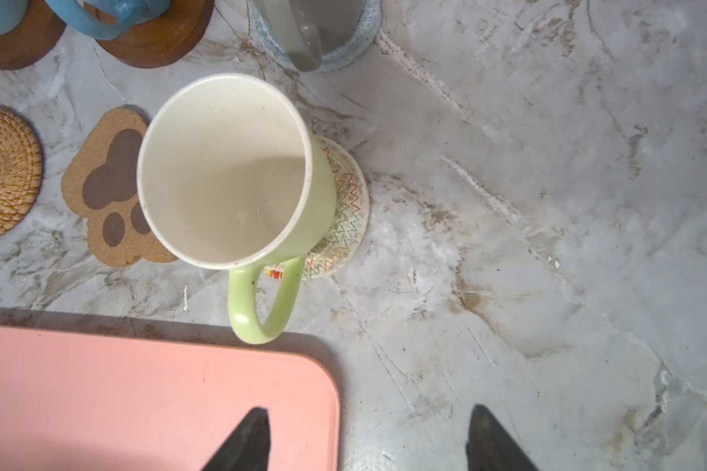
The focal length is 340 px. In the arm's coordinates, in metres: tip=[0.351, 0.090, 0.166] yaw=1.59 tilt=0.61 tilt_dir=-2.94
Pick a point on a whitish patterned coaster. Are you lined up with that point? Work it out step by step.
Whitish patterned coaster: pixel (346, 206)
Where the gripper would land if lowered vertically: (395, 338)
Offset right in the image: about -0.034 m
Offset up in the image: about 0.089 m
Image right, in the arm's axes = (cos(yaw), sin(yaw)) = (cos(1.59), sin(1.59)) = (-0.019, 1.000)
Image up, in the arm's axes = (-sin(yaw), cos(yaw)) = (-1.000, -0.019)
Move = offset right * image right + offset up * image up = -0.034 * (-0.019, 1.000) + 0.089 * (-1.000, -0.019) = (-0.088, -0.036) m
Goal = tip + move = (0.351, 0.090) + (-0.088, -0.036) = (0.263, 0.054) m
Distance to move = sqrt((-0.088)^2 + (-0.036)^2) = 0.095 m
Lined up (within 0.02 m)? 0.095 >= 0.02, so no
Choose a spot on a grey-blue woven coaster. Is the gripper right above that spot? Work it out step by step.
Grey-blue woven coaster: pixel (364, 32)
Where the gripper would land if lowered vertically: (395, 338)
Offset right in the image: about -0.023 m
Offset up in the image: about 0.211 m
Image right, in the arm's axes = (cos(yaw), sin(yaw)) = (cos(1.59), sin(1.59)) = (-0.019, 1.000)
Image up, in the arm's axes = (-sin(yaw), cos(yaw)) = (-1.000, -0.019)
Move = offset right * image right + offset up * image up = -0.023 * (-0.019, 1.000) + 0.211 * (-1.000, -0.019) = (-0.211, -0.027) m
Goal = tip + move = (0.351, 0.090) + (-0.211, -0.027) = (0.140, 0.063) m
Distance to move = sqrt((-0.211)^2 + (-0.027)^2) = 0.213 m
Lined up (within 0.02 m)? 0.213 >= 0.02, so no
